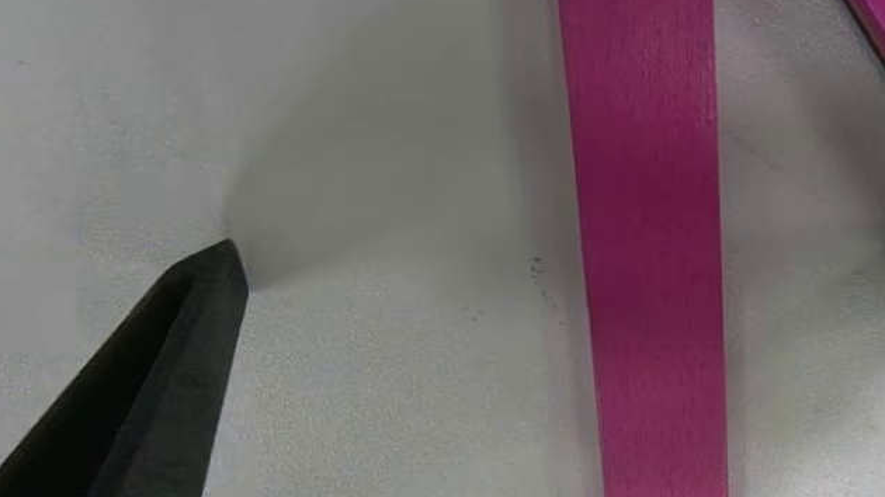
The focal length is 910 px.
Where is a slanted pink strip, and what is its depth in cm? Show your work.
Position in the image: (649, 233)
Edge pixels: (580, 236), (722, 229)
Span in pixels = √((722 − 580)² + (236 − 229)²) = 142 px
True span ≈ 1.8 cm
Distance = focal length × true span ÷ span in pixels = 910 × 1.8 ÷ 142 = 11.5 cm
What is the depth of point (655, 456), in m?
0.128
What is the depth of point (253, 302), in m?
0.127
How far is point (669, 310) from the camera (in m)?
0.119
